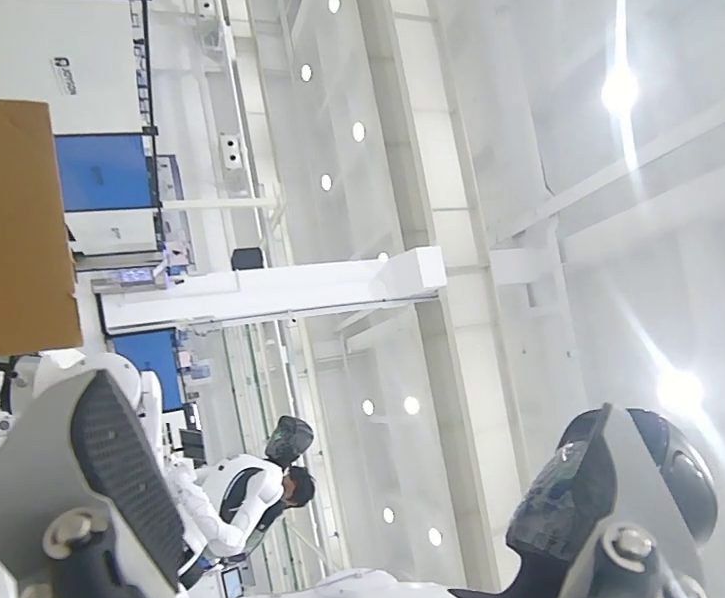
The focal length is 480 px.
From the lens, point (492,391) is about 556.6 cm away.
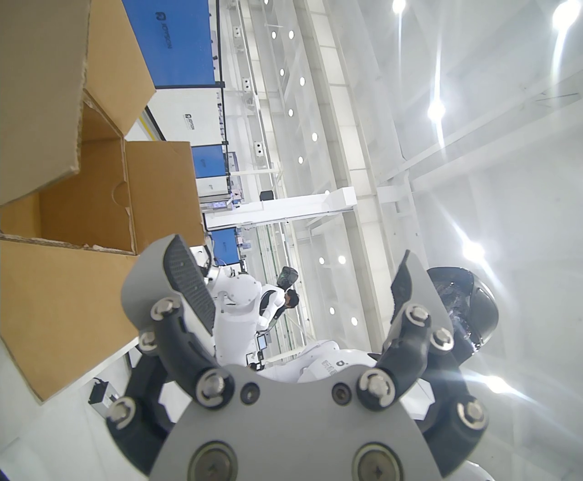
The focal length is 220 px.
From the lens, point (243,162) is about 645.9 cm away.
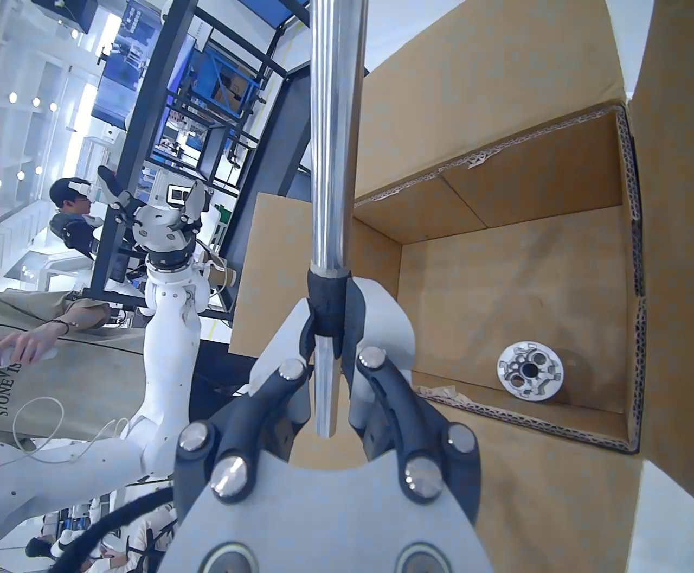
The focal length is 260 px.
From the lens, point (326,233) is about 10.4 cm away.
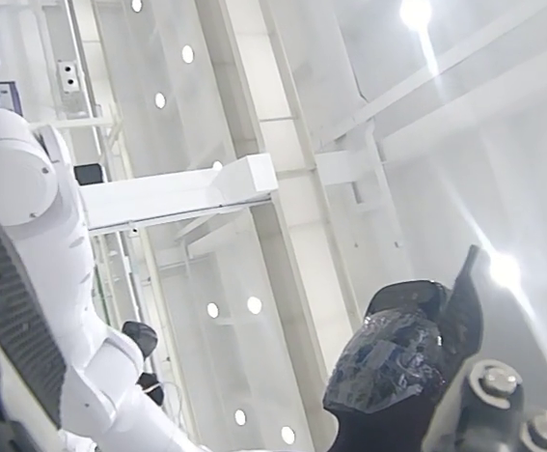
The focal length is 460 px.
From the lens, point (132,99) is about 681.6 cm away.
